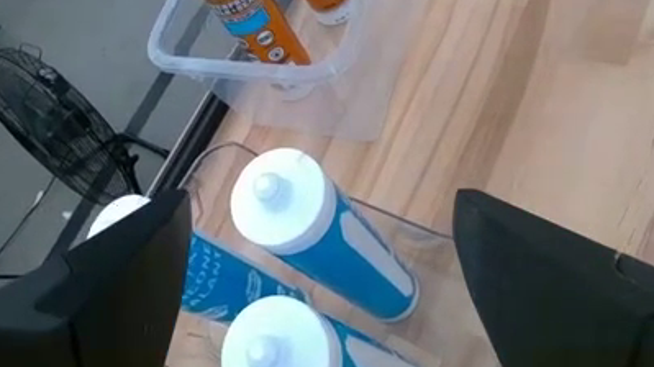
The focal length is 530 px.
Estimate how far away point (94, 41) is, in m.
2.229
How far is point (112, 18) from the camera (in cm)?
225.9
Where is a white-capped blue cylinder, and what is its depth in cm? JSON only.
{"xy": [294, 212], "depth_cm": 23.4}
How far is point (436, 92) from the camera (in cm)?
48.4
